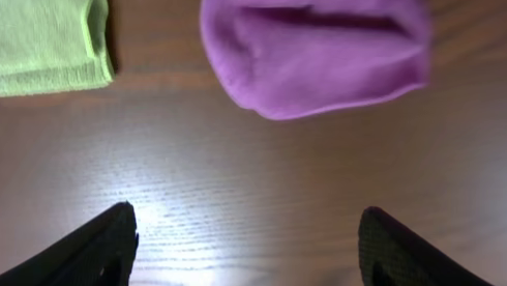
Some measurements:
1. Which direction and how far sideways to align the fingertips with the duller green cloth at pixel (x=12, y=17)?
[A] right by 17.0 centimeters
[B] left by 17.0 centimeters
B
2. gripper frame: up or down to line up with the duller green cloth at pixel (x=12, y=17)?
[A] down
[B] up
B
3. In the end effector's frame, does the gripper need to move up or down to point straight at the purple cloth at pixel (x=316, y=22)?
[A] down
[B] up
B
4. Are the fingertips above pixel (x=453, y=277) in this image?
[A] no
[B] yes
B
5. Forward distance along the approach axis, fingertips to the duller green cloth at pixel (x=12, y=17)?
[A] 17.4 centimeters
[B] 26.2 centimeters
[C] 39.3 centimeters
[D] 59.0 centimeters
A
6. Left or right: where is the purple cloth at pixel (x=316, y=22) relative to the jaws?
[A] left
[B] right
B
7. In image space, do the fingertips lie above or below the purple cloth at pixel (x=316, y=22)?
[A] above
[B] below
B
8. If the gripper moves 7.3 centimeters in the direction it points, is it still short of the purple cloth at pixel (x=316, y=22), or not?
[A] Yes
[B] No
A
